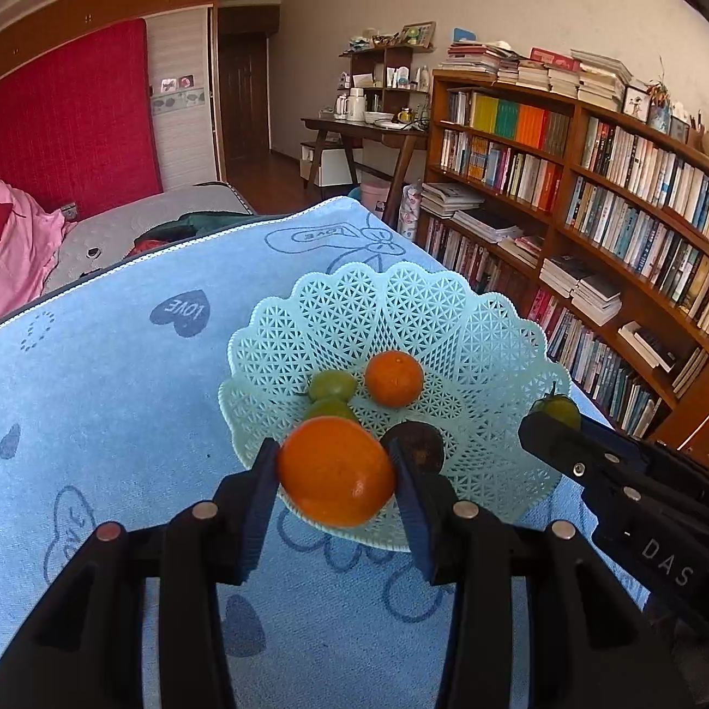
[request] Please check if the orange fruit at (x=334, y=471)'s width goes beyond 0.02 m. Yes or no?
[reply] yes
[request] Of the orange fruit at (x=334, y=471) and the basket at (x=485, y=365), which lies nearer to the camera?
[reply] orange fruit
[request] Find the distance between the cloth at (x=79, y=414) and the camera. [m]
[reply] 0.216
